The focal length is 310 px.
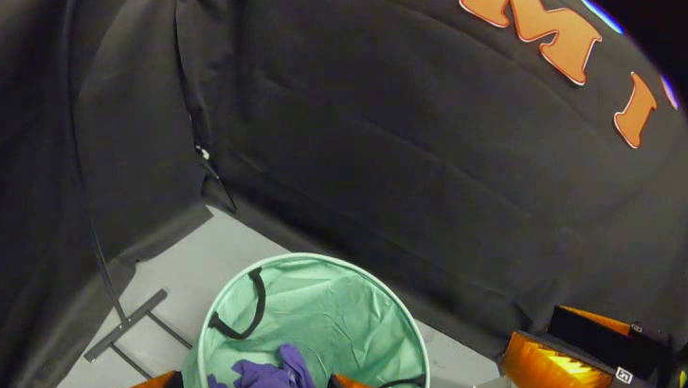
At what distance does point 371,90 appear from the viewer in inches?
25.20

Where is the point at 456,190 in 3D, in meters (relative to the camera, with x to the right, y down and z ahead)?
(0.281, -0.022, 0.723)

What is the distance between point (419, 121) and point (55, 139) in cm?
74.4

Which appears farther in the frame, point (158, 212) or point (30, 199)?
point (158, 212)

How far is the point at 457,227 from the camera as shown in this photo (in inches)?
30.78

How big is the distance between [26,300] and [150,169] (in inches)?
20.18

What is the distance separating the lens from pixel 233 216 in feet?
3.312

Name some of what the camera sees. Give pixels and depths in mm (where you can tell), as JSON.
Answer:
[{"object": "mint-green laundry hamper", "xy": [349, 311]}, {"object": "black loop handle", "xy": [244, 306]}, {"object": "pale grey floor", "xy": [188, 273], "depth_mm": 812}]

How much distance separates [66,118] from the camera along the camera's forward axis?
0.233 metres

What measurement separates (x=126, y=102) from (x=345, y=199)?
63.4 cm

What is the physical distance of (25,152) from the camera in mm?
299

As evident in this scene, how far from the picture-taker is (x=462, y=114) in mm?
605

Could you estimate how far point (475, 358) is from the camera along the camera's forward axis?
3.487ft

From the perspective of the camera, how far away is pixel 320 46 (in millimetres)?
596

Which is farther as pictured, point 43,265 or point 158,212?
point 158,212

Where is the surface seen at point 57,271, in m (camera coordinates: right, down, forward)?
(-0.652, 0.171, 0.443)

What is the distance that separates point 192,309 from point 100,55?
0.822 m
